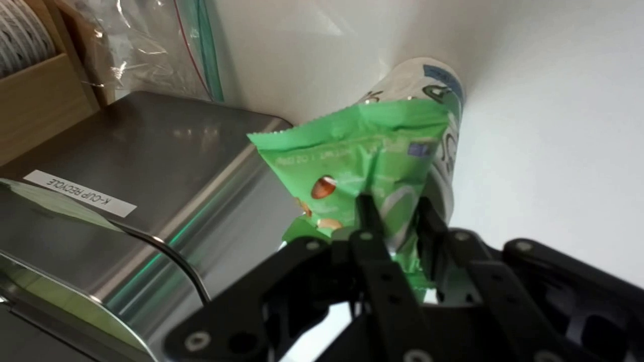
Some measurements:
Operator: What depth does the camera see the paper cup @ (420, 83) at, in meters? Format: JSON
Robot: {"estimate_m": 0.22}
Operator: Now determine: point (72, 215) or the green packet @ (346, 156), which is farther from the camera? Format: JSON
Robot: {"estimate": "point (72, 215)"}
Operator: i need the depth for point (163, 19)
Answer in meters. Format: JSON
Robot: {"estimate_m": 0.33}
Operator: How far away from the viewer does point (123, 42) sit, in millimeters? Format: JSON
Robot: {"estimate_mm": 346}
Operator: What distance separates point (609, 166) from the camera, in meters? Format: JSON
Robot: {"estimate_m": 0.26}
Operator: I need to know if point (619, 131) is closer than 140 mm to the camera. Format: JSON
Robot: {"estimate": false}
